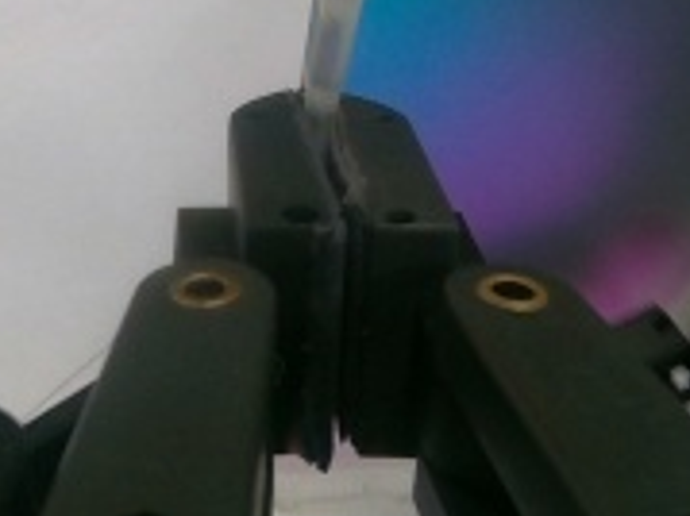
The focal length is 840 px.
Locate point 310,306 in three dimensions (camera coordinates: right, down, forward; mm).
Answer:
(-4, 5, 88)

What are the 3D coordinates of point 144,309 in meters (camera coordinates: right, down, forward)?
(-0.018, 0.005, 0.075)

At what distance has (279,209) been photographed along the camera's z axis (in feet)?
0.29

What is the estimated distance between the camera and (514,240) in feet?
0.55

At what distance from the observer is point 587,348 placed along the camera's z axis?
0.238 ft

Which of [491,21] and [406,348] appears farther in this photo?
[491,21]

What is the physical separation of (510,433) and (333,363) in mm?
28

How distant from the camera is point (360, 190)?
0.09m

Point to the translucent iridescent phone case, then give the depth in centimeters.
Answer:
(614, 67), 12.8 centimeters

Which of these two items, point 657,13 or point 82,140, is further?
point 82,140

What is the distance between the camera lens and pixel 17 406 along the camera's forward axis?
236mm

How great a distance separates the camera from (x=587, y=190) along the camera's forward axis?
0.15 meters

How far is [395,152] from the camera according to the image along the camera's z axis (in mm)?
101

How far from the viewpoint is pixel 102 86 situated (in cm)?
31.7

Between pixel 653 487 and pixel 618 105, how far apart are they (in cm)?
9.0

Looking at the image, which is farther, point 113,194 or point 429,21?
point 113,194

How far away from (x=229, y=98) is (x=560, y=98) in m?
0.23
